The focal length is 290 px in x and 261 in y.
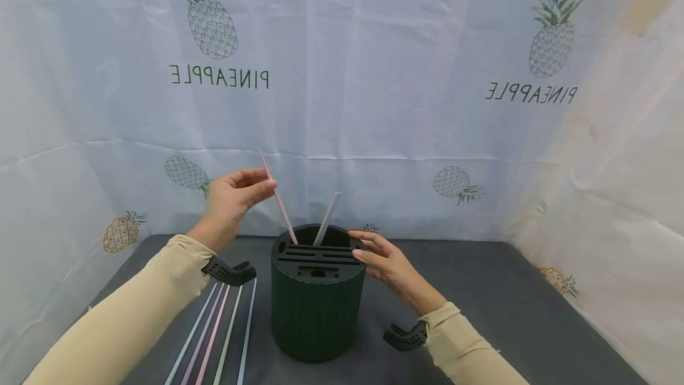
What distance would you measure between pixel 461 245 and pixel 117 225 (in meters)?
0.924

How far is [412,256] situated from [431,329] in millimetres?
402

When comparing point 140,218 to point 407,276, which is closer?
point 407,276

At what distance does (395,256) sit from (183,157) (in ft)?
1.603

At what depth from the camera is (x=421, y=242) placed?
2.699 feet

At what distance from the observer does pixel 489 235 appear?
83.5cm

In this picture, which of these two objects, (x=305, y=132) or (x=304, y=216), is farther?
(x=304, y=216)

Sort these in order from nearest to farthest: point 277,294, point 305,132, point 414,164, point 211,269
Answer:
point 211,269, point 277,294, point 305,132, point 414,164

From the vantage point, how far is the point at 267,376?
0.454m

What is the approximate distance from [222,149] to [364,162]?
311 mm

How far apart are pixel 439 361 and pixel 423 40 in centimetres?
56.7

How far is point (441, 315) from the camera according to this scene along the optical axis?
15.15 inches

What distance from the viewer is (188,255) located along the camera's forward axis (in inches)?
12.56

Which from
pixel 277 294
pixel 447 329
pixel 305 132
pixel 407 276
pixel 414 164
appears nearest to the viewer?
pixel 447 329

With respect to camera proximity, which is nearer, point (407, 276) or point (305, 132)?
point (407, 276)

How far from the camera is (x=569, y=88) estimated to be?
2.004ft

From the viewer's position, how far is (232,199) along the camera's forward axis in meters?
0.373

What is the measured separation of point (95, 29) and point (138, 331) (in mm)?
561

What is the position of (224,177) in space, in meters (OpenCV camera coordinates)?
(-0.167, -0.023, 0.398)

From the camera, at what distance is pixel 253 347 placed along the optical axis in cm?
48.9

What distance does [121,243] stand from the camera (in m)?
0.722

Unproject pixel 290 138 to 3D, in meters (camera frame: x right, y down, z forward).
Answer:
(-0.110, -0.128, 0.606)

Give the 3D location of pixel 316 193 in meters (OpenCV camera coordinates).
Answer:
(-0.060, 0.002, 0.663)
